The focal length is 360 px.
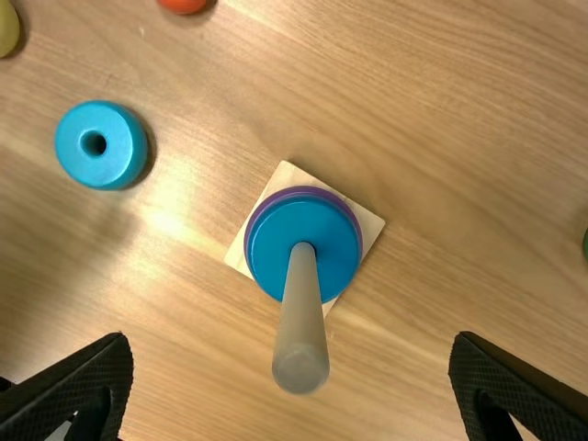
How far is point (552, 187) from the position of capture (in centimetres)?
25.7

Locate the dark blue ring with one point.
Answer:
[285,243]

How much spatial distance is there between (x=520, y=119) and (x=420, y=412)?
0.23 metres

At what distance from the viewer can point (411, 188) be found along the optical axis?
26.1 centimetres

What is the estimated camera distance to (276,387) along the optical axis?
28.3 centimetres

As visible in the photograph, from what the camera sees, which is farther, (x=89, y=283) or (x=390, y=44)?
(x=89, y=283)

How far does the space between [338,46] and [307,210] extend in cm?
12.9

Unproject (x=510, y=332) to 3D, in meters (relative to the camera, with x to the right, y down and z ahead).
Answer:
(0.171, 0.085, 0.272)

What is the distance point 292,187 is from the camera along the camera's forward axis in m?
0.23

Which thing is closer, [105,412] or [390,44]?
[105,412]

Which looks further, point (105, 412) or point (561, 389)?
point (105, 412)

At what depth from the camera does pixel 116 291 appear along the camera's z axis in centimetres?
27.7

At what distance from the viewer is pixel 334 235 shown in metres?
0.20

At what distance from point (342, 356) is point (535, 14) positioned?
0.28m

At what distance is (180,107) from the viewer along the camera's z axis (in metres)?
0.26

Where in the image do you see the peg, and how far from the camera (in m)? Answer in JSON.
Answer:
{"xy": [304, 321], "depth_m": 0.100}

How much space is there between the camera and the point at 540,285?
0.875 ft

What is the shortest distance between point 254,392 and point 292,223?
0.16 m

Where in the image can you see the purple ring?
(296, 191)

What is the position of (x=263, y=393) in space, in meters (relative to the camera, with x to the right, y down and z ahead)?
(-0.020, 0.137, 0.284)
